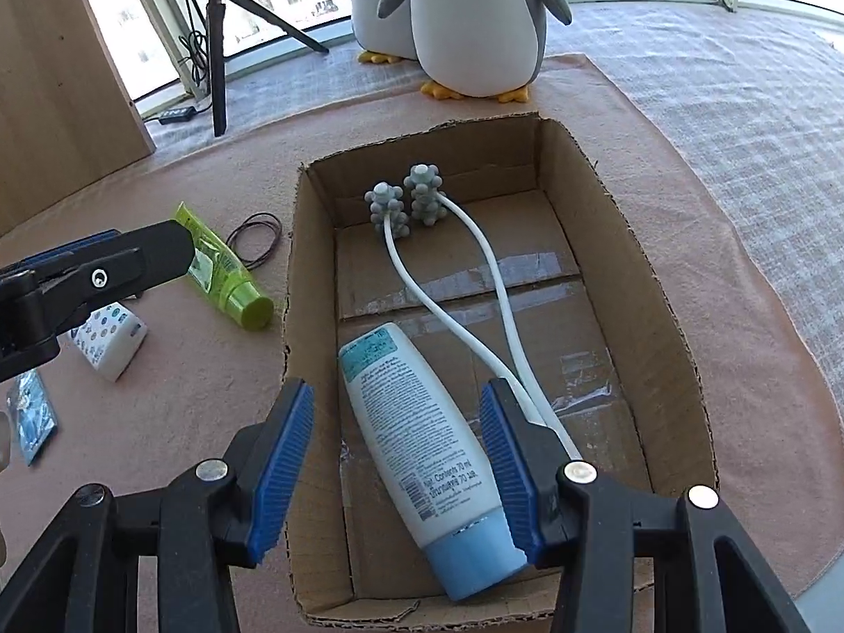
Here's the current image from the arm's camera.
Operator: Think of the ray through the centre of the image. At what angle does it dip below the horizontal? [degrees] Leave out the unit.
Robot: 59
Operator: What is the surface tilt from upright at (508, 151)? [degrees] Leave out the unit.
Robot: 2
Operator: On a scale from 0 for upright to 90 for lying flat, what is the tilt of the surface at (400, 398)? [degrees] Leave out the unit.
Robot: 85
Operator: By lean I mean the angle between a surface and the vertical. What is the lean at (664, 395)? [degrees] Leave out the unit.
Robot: 10
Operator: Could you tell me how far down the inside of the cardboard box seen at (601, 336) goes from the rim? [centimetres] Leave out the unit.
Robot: 5.7
